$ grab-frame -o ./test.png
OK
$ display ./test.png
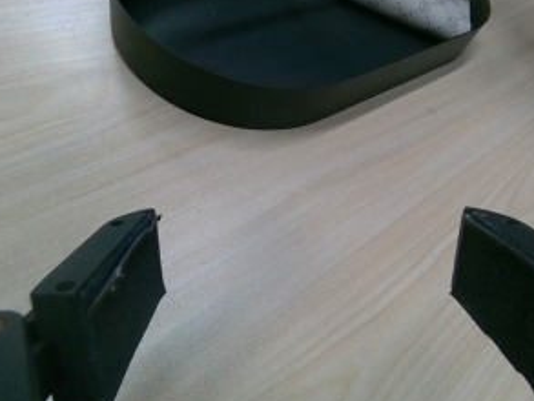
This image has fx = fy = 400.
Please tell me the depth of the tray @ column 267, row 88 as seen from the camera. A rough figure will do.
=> 18 cm
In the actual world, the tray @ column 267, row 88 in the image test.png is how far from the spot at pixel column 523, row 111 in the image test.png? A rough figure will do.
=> 22 cm
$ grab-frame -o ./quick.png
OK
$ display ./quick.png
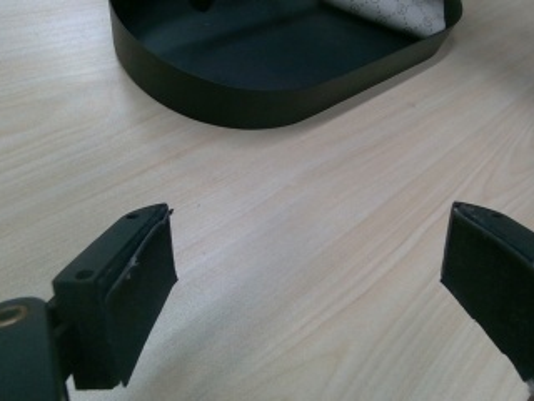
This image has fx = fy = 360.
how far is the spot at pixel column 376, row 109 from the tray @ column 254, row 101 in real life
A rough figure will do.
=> 10 cm
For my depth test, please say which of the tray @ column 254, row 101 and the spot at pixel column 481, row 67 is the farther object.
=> the spot at pixel column 481, row 67
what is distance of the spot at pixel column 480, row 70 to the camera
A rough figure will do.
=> 31 cm
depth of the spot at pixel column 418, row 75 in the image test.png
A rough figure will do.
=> 27 cm
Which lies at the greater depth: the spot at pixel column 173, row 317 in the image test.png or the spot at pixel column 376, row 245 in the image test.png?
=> the spot at pixel column 376, row 245 in the image test.png
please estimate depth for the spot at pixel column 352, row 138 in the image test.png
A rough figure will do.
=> 22 cm
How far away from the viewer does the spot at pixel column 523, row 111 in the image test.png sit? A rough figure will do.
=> 29 cm
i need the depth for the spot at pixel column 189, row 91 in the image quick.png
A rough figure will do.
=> 19 cm
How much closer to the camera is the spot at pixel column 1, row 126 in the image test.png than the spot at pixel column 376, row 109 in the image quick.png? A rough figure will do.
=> 8 cm
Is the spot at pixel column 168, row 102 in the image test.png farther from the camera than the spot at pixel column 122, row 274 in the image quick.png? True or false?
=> true
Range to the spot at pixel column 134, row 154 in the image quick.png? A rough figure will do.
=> 18 cm
